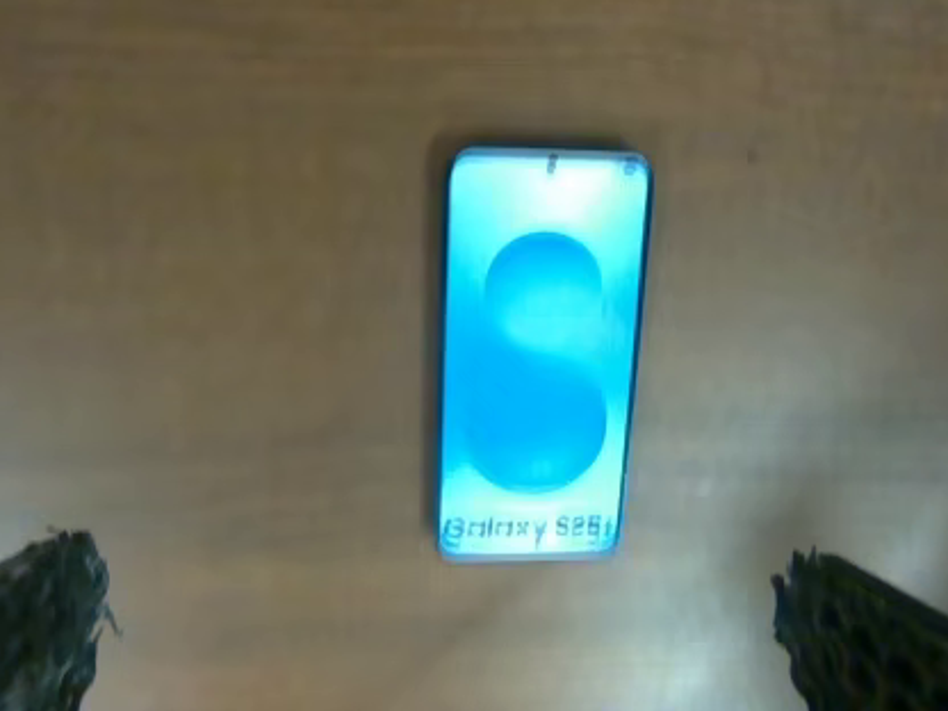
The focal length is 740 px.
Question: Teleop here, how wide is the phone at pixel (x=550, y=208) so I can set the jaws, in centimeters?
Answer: 7.3 centimeters

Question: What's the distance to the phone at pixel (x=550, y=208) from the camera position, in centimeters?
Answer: 26.6 centimeters

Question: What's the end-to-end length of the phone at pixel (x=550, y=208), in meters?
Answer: 0.159 meters

